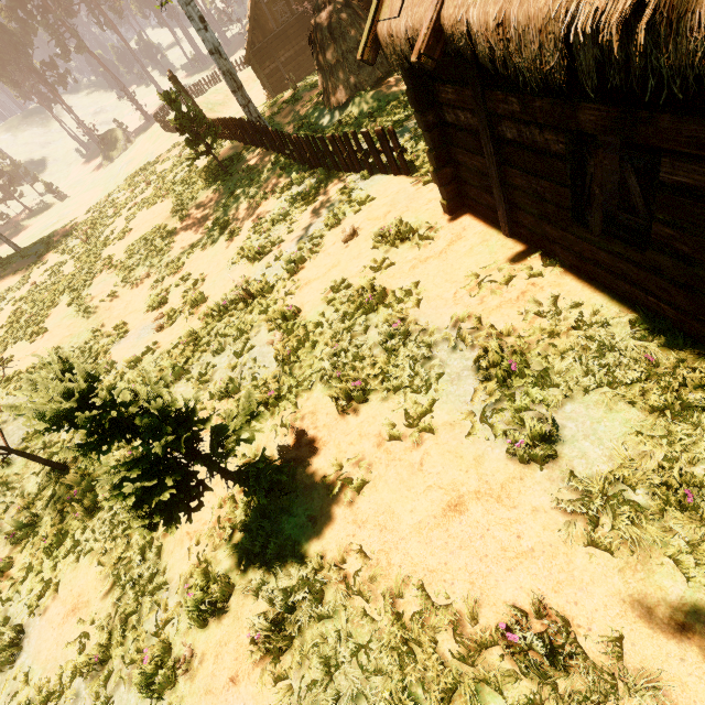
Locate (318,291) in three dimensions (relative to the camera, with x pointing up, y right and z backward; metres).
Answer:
(1.47, -0.81, -8.48)

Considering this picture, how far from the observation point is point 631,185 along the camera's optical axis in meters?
3.79

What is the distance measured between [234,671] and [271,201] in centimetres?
1371

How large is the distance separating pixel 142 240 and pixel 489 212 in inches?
629

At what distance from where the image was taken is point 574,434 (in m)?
4.14

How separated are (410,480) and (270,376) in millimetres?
3810

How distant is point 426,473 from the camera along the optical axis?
185 inches

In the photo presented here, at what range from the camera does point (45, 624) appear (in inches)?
237

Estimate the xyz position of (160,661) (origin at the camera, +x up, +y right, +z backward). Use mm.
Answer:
(-4366, -2716, -4980)

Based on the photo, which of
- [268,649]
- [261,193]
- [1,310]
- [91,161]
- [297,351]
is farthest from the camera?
[91,161]

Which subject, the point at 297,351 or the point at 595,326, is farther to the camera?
the point at 297,351

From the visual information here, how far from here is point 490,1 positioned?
3406 millimetres

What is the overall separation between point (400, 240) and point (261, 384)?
444cm

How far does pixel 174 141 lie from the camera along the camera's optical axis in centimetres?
3328

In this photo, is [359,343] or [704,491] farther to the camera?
[359,343]

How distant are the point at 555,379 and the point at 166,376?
4820 mm

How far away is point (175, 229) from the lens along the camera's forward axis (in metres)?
15.9

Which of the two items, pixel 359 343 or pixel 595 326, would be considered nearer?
pixel 595 326

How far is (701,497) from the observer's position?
3.24m

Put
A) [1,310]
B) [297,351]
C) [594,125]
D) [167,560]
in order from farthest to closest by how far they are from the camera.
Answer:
[1,310] → [297,351] → [167,560] → [594,125]

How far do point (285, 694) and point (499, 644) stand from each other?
8.13ft

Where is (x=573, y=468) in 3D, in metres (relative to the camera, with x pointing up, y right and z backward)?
(-1.30, 2.48, -3.95)

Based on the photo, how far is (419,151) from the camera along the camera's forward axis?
1019cm
